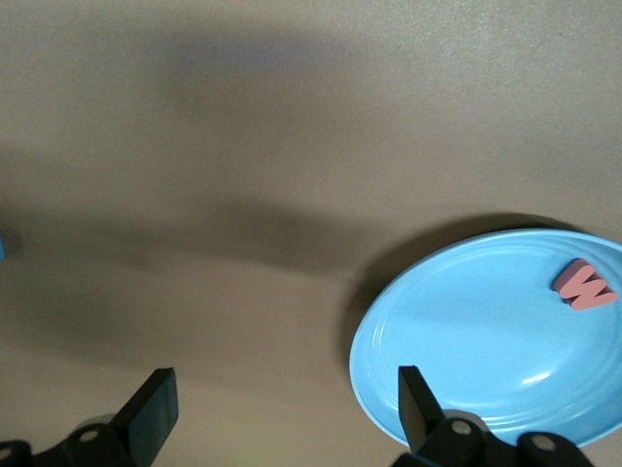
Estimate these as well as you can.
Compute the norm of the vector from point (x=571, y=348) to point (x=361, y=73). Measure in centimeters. ~23 centimeters.
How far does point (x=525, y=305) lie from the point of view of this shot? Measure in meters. ~0.24 meters.
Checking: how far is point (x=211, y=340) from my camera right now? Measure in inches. ~11 inches.
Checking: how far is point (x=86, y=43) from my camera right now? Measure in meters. ~0.19 meters.
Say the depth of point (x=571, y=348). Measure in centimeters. ~25 centimeters.
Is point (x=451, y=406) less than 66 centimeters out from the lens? Yes.
